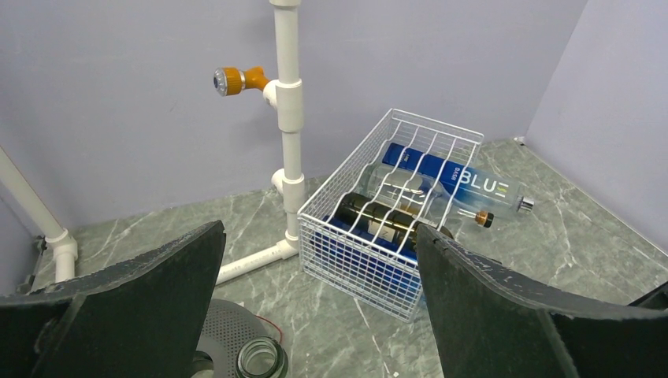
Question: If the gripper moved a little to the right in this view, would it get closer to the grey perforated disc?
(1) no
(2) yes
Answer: (1)

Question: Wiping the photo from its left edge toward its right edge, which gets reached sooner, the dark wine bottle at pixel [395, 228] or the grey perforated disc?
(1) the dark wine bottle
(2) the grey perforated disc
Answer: (2)

